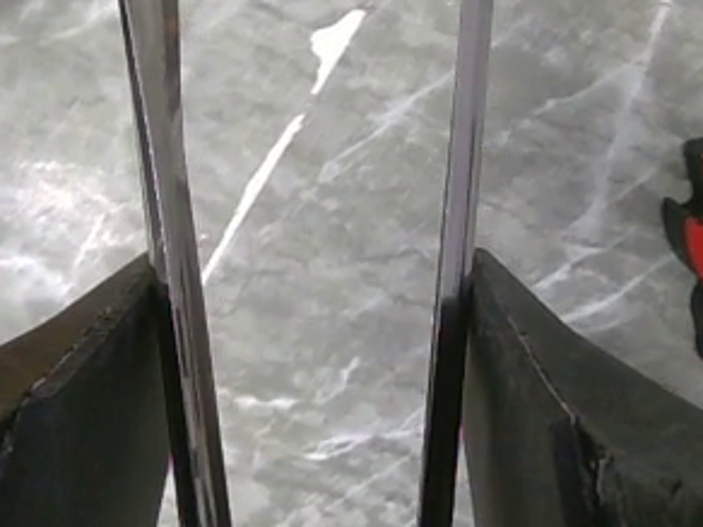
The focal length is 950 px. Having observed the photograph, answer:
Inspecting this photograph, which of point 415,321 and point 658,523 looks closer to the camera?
point 658,523

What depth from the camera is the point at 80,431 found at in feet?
0.315

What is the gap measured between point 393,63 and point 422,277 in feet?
0.217

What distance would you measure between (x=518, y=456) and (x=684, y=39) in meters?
0.215

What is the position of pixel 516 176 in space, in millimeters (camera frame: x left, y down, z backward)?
(-49, -26, -283)

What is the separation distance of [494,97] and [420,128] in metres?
0.024

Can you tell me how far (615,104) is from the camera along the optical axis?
0.277 m

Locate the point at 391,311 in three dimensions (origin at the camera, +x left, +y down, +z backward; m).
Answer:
(-0.012, 0.014, -0.296)

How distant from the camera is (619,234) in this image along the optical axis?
28.8 cm

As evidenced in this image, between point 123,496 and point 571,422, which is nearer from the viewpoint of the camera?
point 571,422

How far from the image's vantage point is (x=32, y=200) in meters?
0.288

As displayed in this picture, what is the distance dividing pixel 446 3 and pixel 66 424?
0.206m

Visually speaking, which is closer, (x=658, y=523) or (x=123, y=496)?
(x=658, y=523)

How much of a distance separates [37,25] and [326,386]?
140 millimetres

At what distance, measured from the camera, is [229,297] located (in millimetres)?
295

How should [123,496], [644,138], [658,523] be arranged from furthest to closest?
[644,138] → [123,496] → [658,523]

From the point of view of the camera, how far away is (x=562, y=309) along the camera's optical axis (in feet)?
0.968

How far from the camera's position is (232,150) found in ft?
0.926

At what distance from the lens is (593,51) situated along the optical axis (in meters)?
0.272

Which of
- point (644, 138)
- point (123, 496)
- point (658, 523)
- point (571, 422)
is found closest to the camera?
point (658, 523)

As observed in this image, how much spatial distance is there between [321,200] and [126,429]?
0.178 meters

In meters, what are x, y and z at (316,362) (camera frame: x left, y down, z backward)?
(0.011, 0.030, -0.301)

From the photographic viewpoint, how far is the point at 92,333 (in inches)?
4.17
